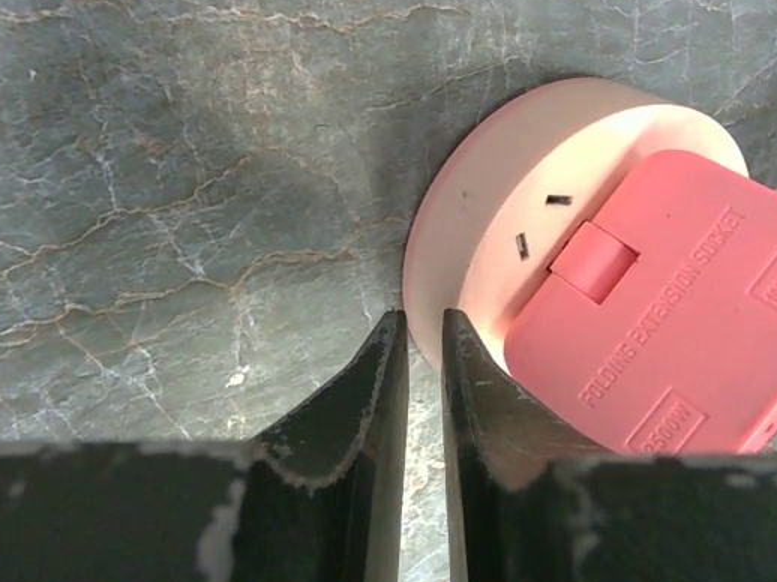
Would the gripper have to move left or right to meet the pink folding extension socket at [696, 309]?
right
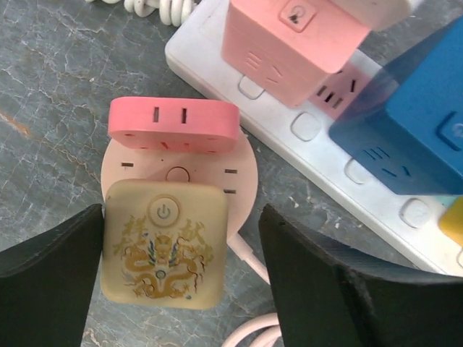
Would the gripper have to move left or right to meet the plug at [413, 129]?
right
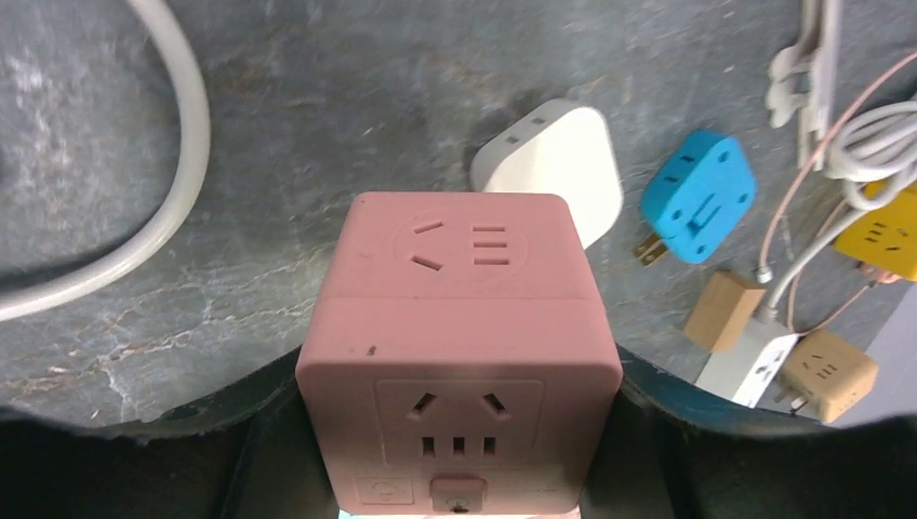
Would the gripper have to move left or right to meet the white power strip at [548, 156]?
right
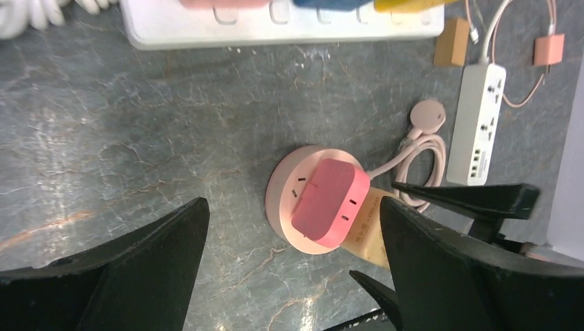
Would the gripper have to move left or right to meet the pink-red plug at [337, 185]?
right
